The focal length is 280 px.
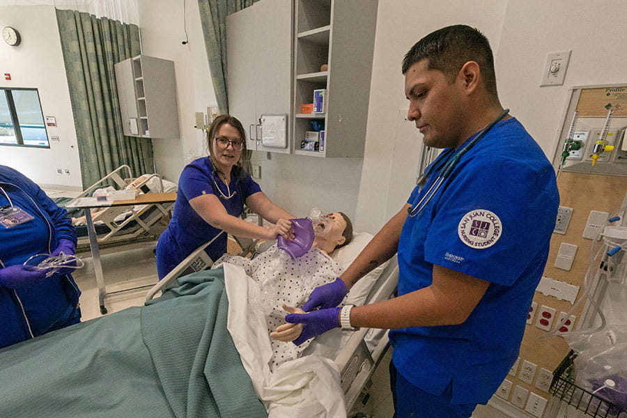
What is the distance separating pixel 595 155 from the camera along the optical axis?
114 centimetres

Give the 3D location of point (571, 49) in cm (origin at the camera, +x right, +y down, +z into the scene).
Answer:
(106, -65, 116)

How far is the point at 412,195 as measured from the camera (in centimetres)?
97

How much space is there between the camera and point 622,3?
1.04m

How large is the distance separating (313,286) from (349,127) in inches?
44.2

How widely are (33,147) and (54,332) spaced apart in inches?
216

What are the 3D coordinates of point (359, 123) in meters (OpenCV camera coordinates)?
(0.33, -0.60, 1.99)

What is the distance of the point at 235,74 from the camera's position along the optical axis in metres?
2.60

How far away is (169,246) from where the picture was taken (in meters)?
1.73

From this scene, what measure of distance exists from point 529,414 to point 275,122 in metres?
2.34

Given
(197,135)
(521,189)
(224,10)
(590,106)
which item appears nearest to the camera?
(521,189)

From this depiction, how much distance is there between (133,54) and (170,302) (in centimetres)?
455

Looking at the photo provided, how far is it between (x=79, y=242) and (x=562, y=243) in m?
3.90

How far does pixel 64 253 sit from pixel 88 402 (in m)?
0.67

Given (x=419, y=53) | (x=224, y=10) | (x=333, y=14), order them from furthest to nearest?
(x=224, y=10) → (x=333, y=14) → (x=419, y=53)

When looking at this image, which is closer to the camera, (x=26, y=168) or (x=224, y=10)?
(x=224, y=10)

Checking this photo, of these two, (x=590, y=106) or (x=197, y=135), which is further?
(x=197, y=135)

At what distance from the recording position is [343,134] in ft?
6.36

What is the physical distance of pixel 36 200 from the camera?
1279 mm

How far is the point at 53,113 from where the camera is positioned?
15.1 ft

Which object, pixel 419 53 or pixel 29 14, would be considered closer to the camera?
pixel 419 53

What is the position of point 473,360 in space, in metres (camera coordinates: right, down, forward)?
(0.42, 0.40, 0.75)

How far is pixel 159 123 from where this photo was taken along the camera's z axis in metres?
3.84
